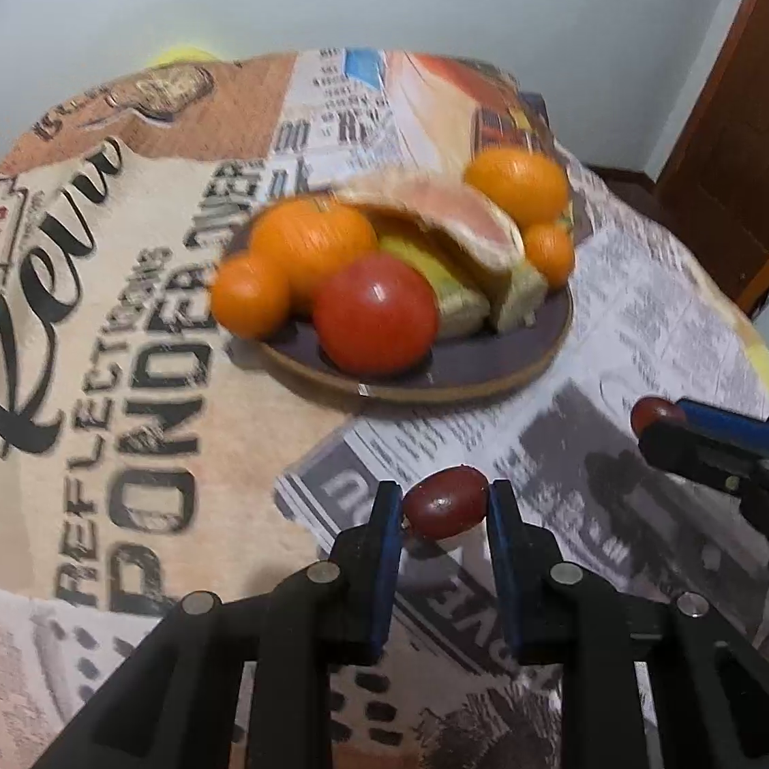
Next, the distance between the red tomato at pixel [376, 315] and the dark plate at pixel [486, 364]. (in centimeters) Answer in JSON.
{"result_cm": 6.4}
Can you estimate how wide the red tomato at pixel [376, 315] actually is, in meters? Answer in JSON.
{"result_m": 0.047}
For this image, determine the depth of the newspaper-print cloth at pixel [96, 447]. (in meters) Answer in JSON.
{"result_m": 0.130}
